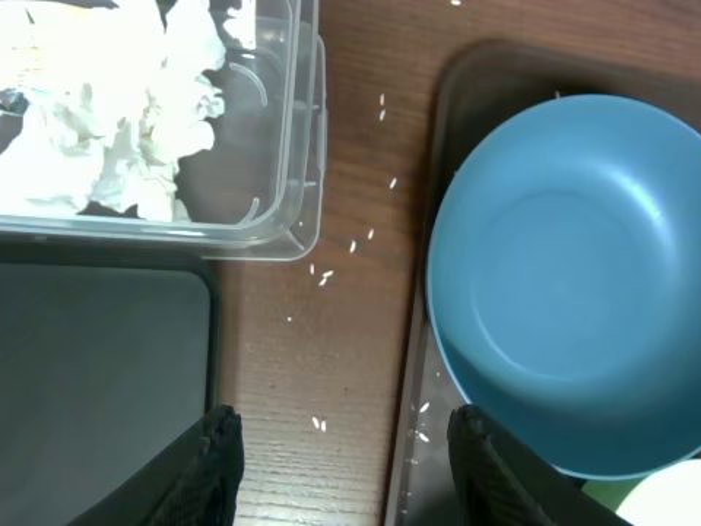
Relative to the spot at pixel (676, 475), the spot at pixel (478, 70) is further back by 4.8 centimetres.
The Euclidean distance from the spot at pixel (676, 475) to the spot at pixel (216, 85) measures 32.8 centimetres.
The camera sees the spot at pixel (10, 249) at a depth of 24.3 centimetres.
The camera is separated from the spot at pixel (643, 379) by 28.7 centimetres.
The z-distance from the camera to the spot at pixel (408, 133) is 29.0 centimetres.
